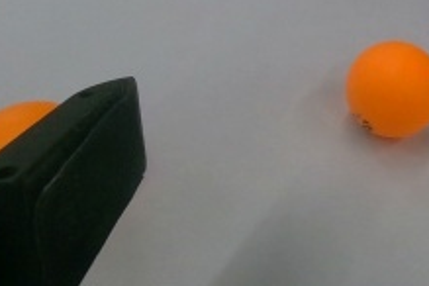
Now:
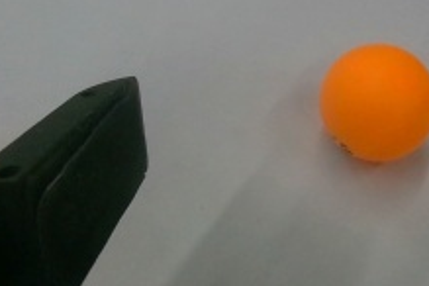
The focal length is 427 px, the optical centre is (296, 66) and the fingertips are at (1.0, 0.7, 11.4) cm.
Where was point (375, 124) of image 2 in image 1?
[392, 102]
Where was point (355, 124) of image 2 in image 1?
[376, 104]
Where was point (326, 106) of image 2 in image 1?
[351, 91]
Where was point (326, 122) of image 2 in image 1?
[350, 105]
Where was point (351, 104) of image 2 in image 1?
[373, 87]
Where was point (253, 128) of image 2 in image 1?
[287, 114]
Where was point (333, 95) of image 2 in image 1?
[358, 80]
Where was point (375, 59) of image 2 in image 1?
[392, 52]
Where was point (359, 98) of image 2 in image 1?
[379, 81]
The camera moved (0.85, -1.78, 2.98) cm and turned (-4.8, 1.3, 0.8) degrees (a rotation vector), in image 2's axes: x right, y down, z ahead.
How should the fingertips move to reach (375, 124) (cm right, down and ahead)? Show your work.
Same point in image 1: (392, 102)
Lens distortion: small
Corrected for the turn = (392, 102) rotated by (4.8, -1.3, -0.8) degrees = (382, 65)
Disparity in y = 65 - 124 = -59 px
Pixels from centre = 65 - 66 = -1 px
Depth = (focal length · move down - pixels from centre · move ahead) / disparity = (427 · (-1.78) - (-1) · 2.98) / (-59) = (-760.06 - (-2.98)) / (-59) = -757.08 / (-59) = 12.8 cm
Right of the camera = (x - centre x) · depth / focal length = (375 - 296) · 12.8 / 427 = 2.4 cm
Down from the camera = (y - centre y) · depth / focal length = (124 - 66) · 12.8 / 427 = 1.7 cm
From the fingertips = (right, down, depth) - fingertips = (2.4, 1.7, 12.8) - (1.0, 0.7, 11.4) = (1.4, 1.0, 1.4) cm
Would closing now pinch that exact spot? maybe
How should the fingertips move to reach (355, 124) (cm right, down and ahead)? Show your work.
Same point in image 1: (376, 104)
Lens distortion: small
Corrected for the turn = (376, 104) rotated by (4.8, -1.3, -0.8) degrees = (366, 67)
Disparity in y = 67 - 124 = -57 px
Pixels from centre = 67 - 66 = 1 px
Depth = (focal length · move down - pixels from centre · move ahead) / disparity = (427 · (-1.78) - 1 · 2.98) / (-57) = (-760.06 - 2.98) / (-57) = -763.04 / (-57) = 13.4 cm
Right of the camera = (x - centre x) · depth / focal length = (355 - 296) · 13.4 / 427 = 1.9 cm
Down from the camera = (y - centre y) · depth / focal length = (124 - 66) · 13.4 / 427 = 1.8 cm
From the fingertips = (right, down, depth) - fingertips = (1.9, 1.8, 13.4) - (1.0, 0.7, 11.4) = (0.9, 1.1, 2.0) cm
Would closing now pinch that exact spot? no
